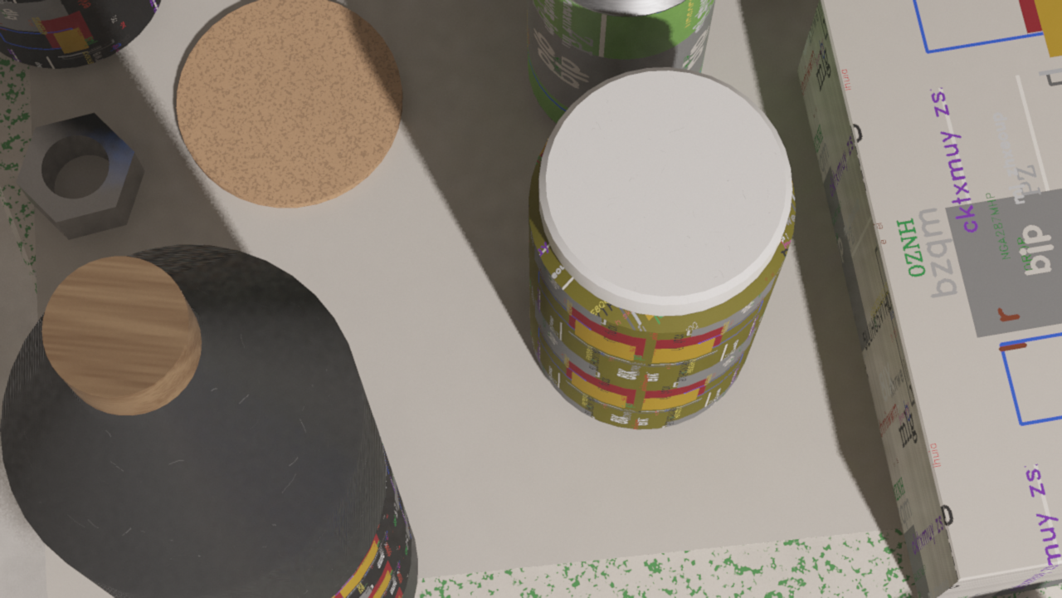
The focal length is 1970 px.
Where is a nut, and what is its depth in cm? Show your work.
Pixel: (70, 146)
Endpoints: (35, 129), (127, 221)
Size in the image = √((127 − 35)² + (221 − 129)²) = 130 px
True size ≈ 4.8 cm
Depth = focal length × true size / size in the image = 1970 × 4.8 / 130 = 72.7 cm
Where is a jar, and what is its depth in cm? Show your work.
Pixel: (655, 244)
Endpoints: (529, 248), (788, 248)
Size in the image = 788 − 529 = 259 px
True size ≈ 7.8 cm
Depth = focal length × true size / size in the image = 1970 × 7.8 / 259 = 59.3 cm
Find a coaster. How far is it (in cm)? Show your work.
Pixel: (289, 102)
Endpoints: (177, 104), (401, 104)
Size in the image = 401 − 177 = 224 px
True size ≈ 8.5 cm
Depth = focal length × true size / size in the image = 1970 × 8.5 / 224 = 74.8 cm
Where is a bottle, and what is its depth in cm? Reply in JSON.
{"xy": [202, 436], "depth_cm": 43.1}
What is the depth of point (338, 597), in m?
0.55
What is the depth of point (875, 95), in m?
0.68
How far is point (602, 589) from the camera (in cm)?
69.8
